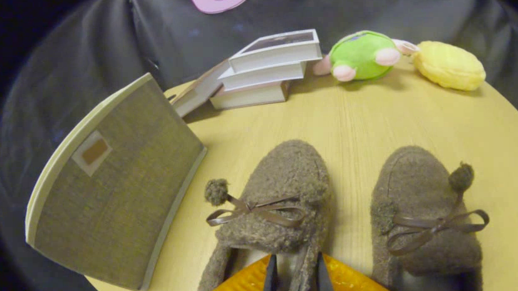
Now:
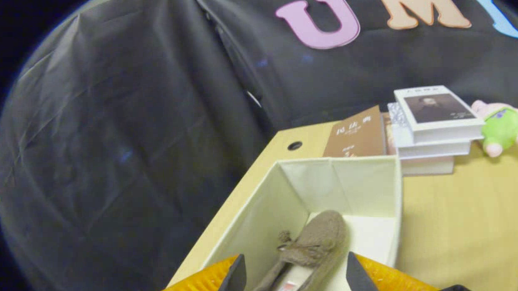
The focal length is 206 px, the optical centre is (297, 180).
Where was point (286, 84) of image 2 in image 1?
[179, 47]
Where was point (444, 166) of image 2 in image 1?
[272, 94]
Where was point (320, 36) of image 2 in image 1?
[214, 3]
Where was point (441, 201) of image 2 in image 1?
[256, 128]
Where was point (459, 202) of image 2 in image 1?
[279, 128]
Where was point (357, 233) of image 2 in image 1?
hidden
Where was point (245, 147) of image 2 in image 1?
hidden
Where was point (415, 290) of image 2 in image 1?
on the gripper
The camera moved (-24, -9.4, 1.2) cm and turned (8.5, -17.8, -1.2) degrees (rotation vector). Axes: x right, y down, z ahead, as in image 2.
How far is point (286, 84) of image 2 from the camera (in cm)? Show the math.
Match in image 1: (179, 47)
Lens distortion: too large to triangulate
Depth by eye ≈ 82.2 cm
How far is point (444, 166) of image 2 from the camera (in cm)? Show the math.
Match in image 1: (272, 94)
Lens distortion: too large to triangulate
Depth by eye ≈ 35.4 cm
